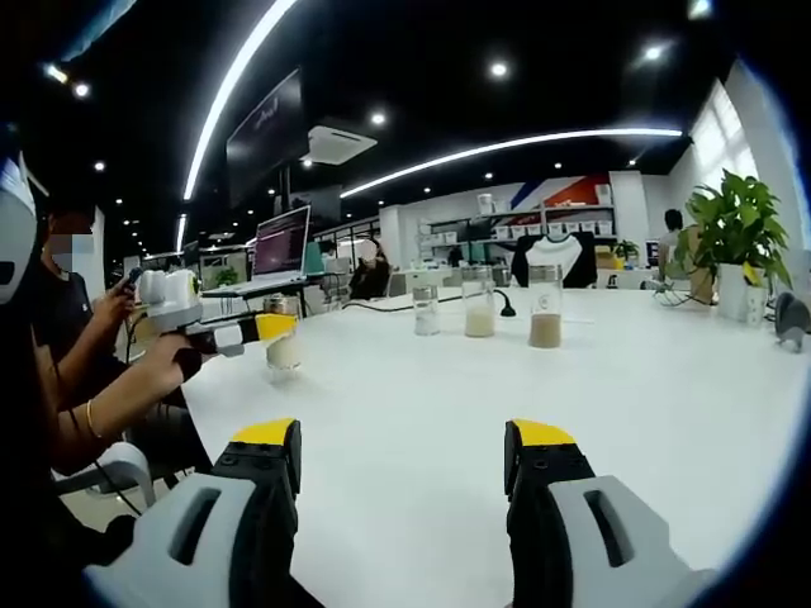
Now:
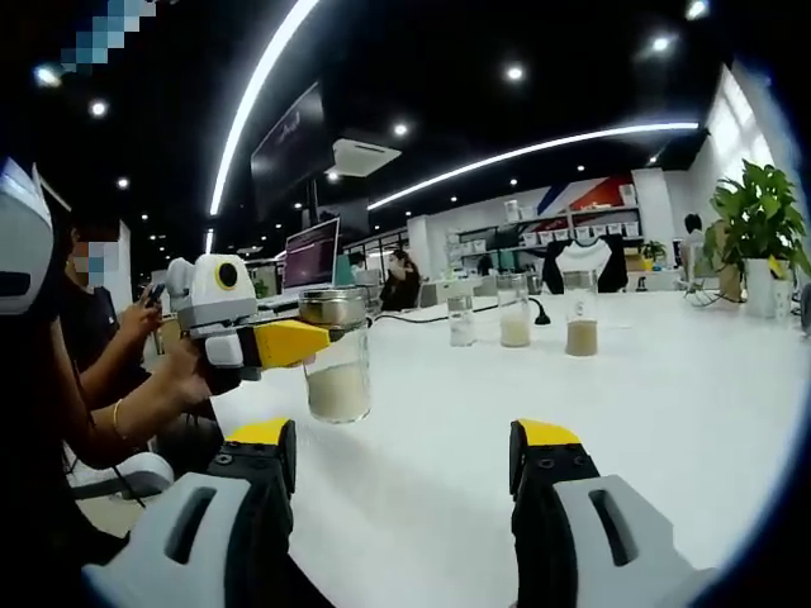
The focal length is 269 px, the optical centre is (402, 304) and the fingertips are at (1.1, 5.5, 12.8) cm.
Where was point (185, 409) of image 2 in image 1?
[159, 400]
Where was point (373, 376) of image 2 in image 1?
[338, 363]
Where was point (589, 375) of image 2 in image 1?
[554, 367]
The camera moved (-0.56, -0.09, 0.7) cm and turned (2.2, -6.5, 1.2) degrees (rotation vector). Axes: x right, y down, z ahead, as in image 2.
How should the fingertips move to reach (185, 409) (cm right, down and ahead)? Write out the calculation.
Match in image 1: (159, 400)
Lens distortion: too large to triangulate
Estimated depth ~ 18.5 cm
Right of the camera ~ -21.5 cm
Down from the camera ~ 10.5 cm
From the fingertips = (right, down, depth) - fingertips = (-21.5, 10.5, 18.5) - (1.1, 5.5, 12.8) = (-22.6, 5.0, 5.7) cm
Between the fingers? no
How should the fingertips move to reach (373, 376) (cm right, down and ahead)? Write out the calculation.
Match in image 1: (338, 363)
Lens distortion: small
Corrected for the turn = (338, 363) rotated by (-2.2, 6.5, -1.2) degrees = (370, 374)
Parallax in x = 370 - 373 = -3 px, too small to triangulate
Estimated depth ~ 37.9 cm
Right of the camera ~ -4.3 cm
Down from the camera ~ 10.6 cm
From the fingertips = (right, down, depth) - fingertips = (-4.3, 10.6, 37.9) - (1.1, 5.5, 12.8) = (-5.4, 5.1, 25.1) cm
Between the fingers? no
